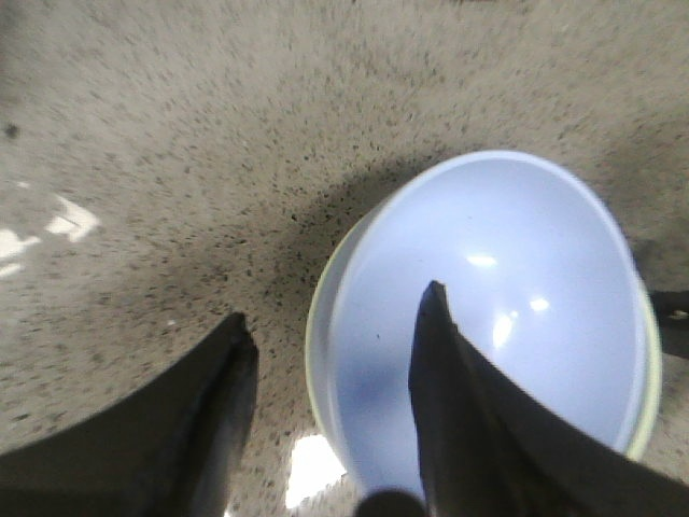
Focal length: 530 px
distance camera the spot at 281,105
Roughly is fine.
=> 256 mm
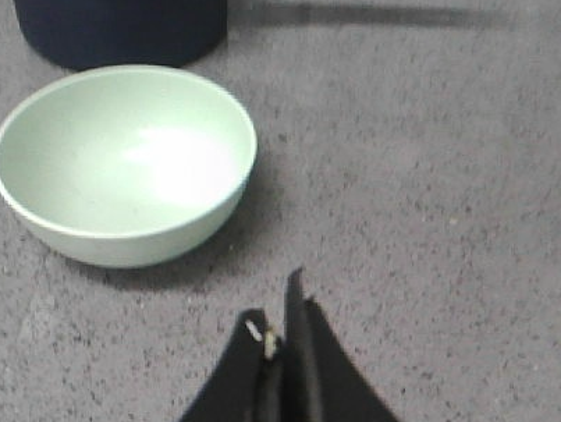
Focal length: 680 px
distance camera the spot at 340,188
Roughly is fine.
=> 420 mm
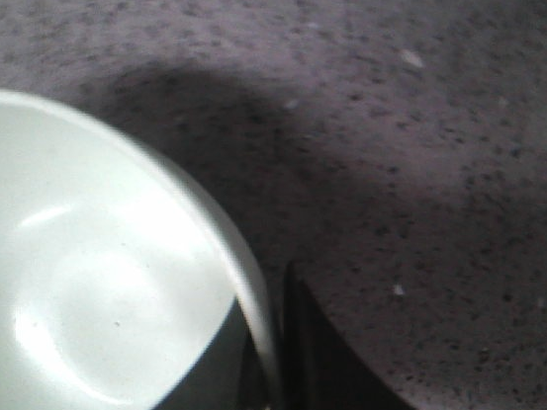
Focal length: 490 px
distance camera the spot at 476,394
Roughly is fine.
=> 150 mm
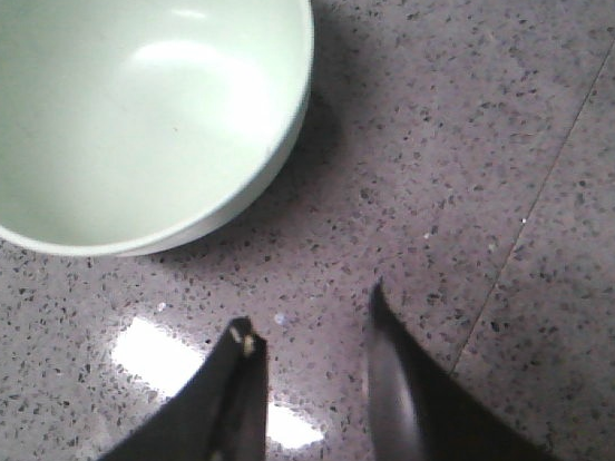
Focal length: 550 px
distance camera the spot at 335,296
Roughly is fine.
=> 202 mm
